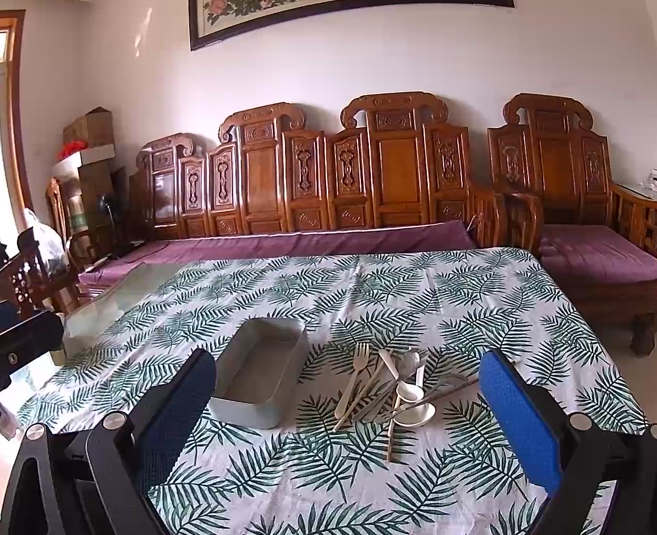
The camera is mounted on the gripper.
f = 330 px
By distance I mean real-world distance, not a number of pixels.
I'd like to know the distance between the spot at x=551, y=181 and the spot at x=214, y=505. Roughly 169.7 cm
I'd like to know the distance between the spot at x=341, y=278 and the spot at x=132, y=108. Roughly 200.9 cm
I'd like to know the distance between the spot at x=350, y=153 and the spot at x=456, y=281. Roughly 99.8 cm
Which is more close to camera, the spot at x=214, y=505 or the spot at x=132, y=108? The spot at x=214, y=505
How much depth separates the spot at x=341, y=278 from the spot at x=350, y=153? Roughly 69.1 cm
